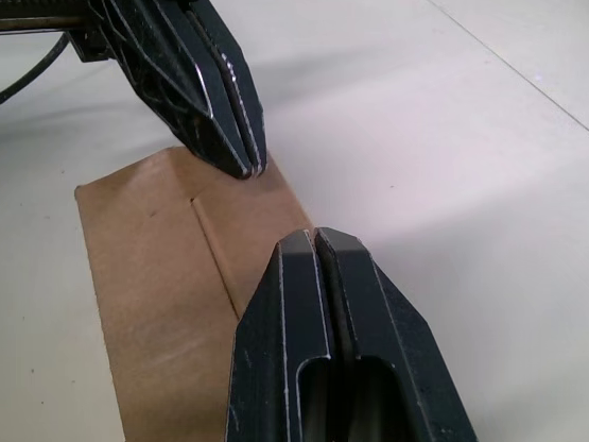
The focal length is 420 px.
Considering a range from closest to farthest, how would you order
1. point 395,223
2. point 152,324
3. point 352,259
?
point 352,259 < point 152,324 < point 395,223

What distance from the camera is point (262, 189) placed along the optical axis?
128mm

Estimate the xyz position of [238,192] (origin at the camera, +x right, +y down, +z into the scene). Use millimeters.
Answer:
(-17, -9, 128)

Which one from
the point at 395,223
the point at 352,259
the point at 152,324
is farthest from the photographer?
the point at 395,223

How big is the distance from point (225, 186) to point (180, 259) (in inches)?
1.09

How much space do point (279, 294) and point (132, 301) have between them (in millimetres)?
60

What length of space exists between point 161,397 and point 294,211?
0.062 metres

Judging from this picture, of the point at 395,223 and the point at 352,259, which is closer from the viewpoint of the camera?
the point at 352,259

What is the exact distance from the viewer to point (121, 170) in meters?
0.144

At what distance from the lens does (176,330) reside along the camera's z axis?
10.4cm

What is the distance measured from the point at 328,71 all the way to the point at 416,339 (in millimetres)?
245

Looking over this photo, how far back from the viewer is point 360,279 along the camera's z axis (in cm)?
7.1

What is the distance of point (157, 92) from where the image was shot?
0.117 meters

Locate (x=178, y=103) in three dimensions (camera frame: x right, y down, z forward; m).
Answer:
(-0.031, -0.032, 0.112)

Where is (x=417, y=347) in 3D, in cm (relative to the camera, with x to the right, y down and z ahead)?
(1.8, 1.9, 6.2)

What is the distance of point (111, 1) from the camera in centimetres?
11.2

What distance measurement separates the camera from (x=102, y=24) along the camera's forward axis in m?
0.123

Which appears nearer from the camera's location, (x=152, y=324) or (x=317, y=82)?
(x=152, y=324)

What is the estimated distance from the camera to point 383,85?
27.5cm

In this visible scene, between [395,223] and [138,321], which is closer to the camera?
[138,321]

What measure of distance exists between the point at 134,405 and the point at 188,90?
0.079 metres

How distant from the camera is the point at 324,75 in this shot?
27.6cm

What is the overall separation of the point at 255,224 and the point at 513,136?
7.93 inches
